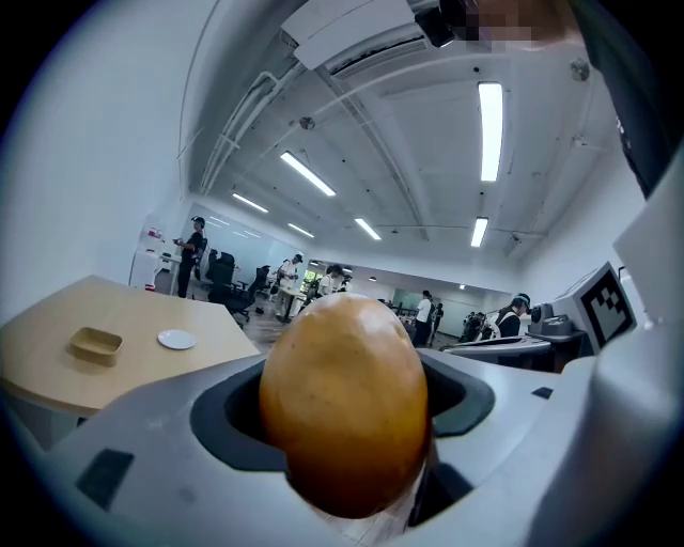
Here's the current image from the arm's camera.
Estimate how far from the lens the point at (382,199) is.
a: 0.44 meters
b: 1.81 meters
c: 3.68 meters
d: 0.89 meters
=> c
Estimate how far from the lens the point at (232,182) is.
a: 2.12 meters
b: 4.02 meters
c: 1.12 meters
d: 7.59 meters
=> b
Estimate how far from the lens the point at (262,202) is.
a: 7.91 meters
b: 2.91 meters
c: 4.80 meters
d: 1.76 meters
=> c
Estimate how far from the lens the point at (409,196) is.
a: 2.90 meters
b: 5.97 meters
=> a
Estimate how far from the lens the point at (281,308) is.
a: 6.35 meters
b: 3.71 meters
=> b
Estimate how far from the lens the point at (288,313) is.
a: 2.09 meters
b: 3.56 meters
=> b
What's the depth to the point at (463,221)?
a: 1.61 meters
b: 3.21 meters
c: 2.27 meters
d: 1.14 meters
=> b
